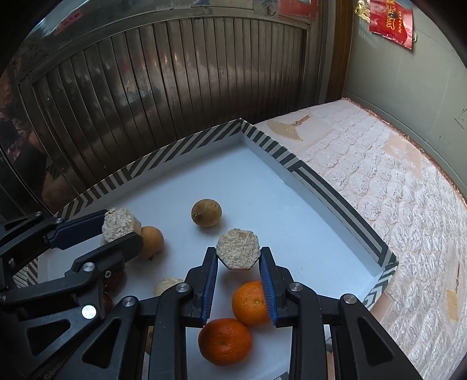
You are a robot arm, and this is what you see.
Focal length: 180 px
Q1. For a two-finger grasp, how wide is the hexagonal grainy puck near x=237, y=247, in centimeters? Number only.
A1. 2.8

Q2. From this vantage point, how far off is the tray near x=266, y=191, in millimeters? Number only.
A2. 176

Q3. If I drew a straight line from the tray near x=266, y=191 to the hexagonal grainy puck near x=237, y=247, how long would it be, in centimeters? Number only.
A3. 8.1

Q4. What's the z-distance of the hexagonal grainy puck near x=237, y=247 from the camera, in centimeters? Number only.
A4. 11.4

